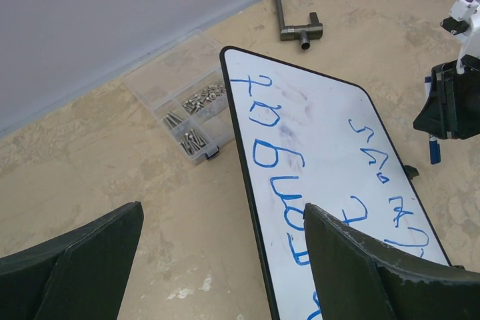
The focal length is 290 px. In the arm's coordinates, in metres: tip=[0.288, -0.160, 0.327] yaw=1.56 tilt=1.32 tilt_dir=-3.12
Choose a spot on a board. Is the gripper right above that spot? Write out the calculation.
Board: pixel (319, 158)
Going straight down, the gripper lands at: (249, 274)
Error right in the picture ~ 0.097 m
Error up in the picture ~ 0.124 m
Picture right, in the arm's axes = (cos(yaw), sin(yaw)) = (cos(1.56), sin(1.56)) = (0.011, 1.000)
Picture up, in the arm's axes = (-sin(yaw), cos(yaw)) = (-1.000, 0.011)
Move = error right * picture right + error up * picture up = 0.097 * (0.011, 1.000) + 0.124 * (-1.000, 0.011) = (-0.123, 0.098) m
New position = tip + move = (0.288, -0.160) + (-0.123, 0.098) = (0.165, -0.062) m
Distance to move = sqrt((-0.123)**2 + 0.098**2) = 0.157 m
Lined up (within 0.02 m)? 0.157 >= 0.02, so no
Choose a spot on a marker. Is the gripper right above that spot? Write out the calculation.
Marker: pixel (433, 140)
Going straight down, the gripper lands at: (249, 274)
Error right in the picture ~ 0.293 m
Error up in the picture ~ 0.188 m
Picture right, in the arm's axes = (cos(yaw), sin(yaw)) = (cos(1.56), sin(1.56)) = (0.011, 1.000)
Picture up, in the arm's axes = (-sin(yaw), cos(yaw)) = (-1.000, 0.011)
Move = error right * picture right + error up * picture up = 0.293 * (0.011, 1.000) + 0.188 * (-1.000, 0.011) = (-0.185, 0.295) m
New position = tip + move = (0.288, -0.160) + (-0.185, 0.295) = (0.103, 0.135) m
Distance to move = sqrt((-0.185)**2 + 0.295**2) = 0.348 m
Lined up (within 0.02 m)? 0.348 >= 0.02, so no
